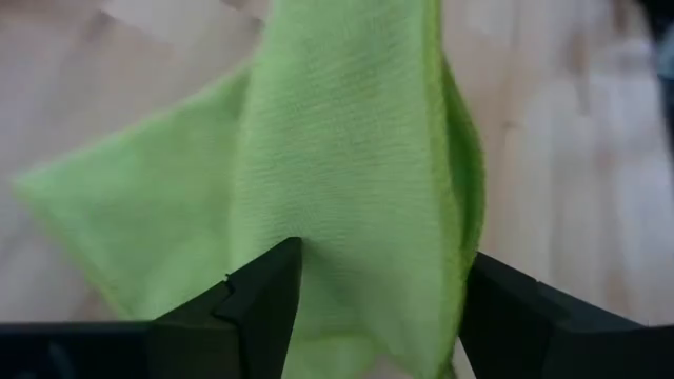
the lime green towel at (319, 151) depth value: 96 millimetres
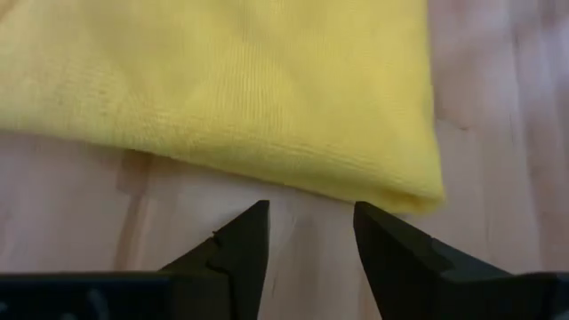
the yellow towel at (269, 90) depth value: 113 millimetres
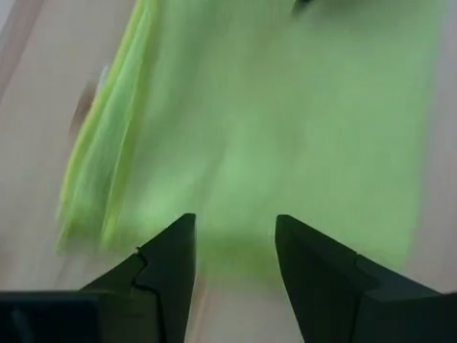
the lime green towel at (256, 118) depth value: 149 millimetres
